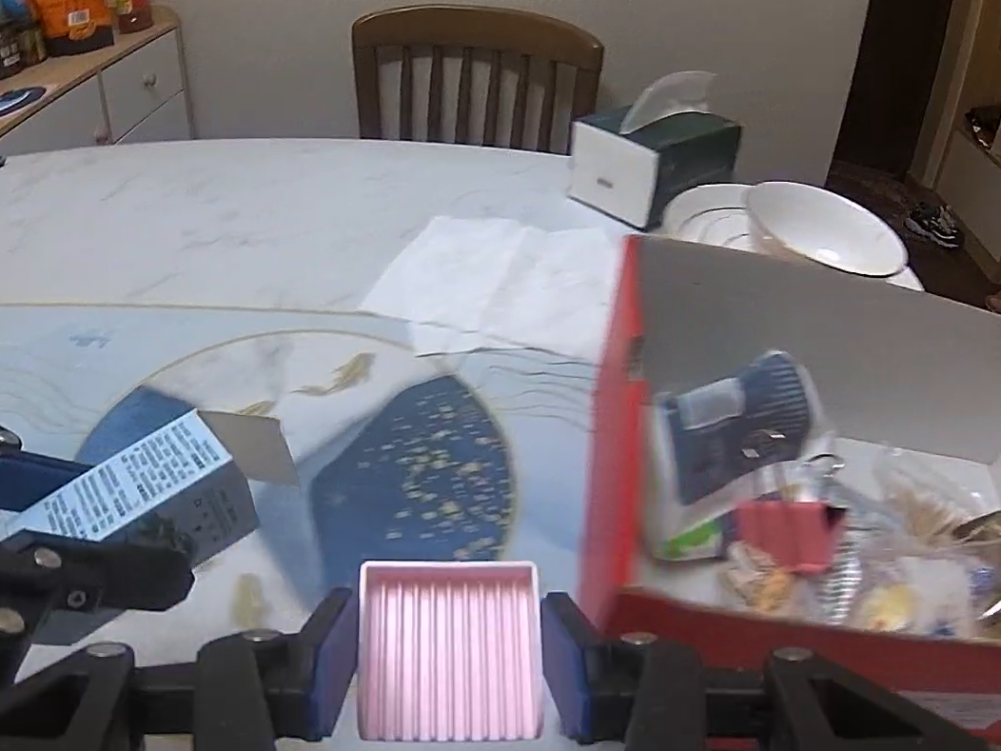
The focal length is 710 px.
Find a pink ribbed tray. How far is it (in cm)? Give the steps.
Pixel: (450, 652)
Edge pixels: (450, 742), (451, 562)
Apparent size = √((451 - 450)² + (742 - 562)²) = 180 px
Actual size ≈ 3.9 cm
Distance from the camera = focal length · actual size / apparent size = 710 · 3.9 / 180 = 15.4 cm
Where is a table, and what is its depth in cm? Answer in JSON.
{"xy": [203, 247], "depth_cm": 52.1}
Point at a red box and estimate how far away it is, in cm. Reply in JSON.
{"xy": [888, 652], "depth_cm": 17.9}
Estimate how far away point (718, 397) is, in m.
0.299
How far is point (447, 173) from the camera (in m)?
0.612
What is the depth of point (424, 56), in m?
1.153
